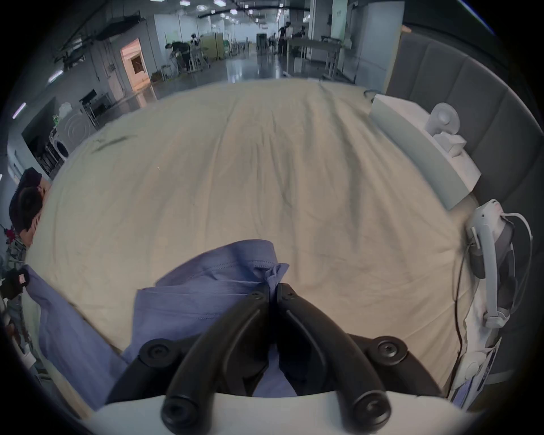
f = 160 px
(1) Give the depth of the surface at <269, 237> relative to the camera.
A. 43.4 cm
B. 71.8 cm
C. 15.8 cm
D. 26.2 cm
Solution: C.
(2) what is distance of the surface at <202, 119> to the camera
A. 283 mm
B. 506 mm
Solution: A.
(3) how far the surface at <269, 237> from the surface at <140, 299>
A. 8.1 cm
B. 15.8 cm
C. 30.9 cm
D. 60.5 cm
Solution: B.
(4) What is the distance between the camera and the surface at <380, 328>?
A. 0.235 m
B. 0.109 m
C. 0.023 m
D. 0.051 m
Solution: B.
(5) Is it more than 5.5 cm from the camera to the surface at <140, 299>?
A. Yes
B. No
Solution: A.
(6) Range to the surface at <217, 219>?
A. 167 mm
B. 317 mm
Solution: A.
